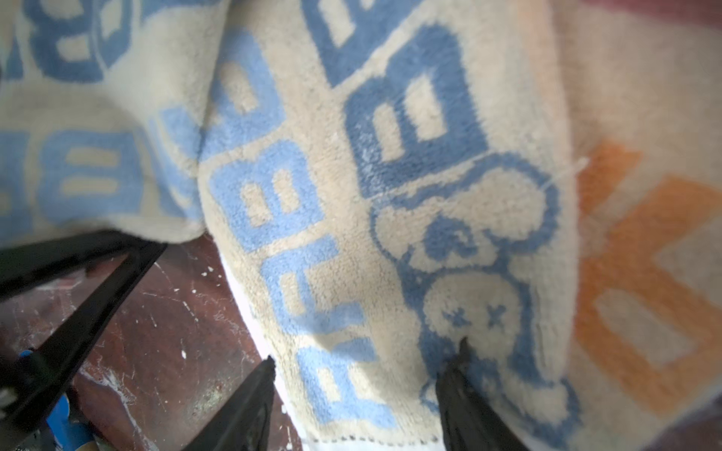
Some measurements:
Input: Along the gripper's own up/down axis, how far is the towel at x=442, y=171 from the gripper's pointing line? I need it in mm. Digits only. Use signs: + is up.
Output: +67
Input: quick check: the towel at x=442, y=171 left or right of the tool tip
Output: right
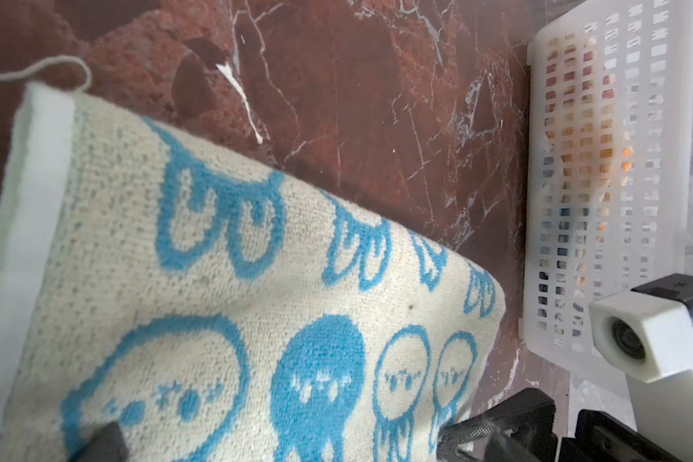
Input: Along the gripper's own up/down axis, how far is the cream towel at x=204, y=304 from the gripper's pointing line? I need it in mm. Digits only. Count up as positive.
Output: +26
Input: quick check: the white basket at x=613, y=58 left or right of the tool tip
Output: right
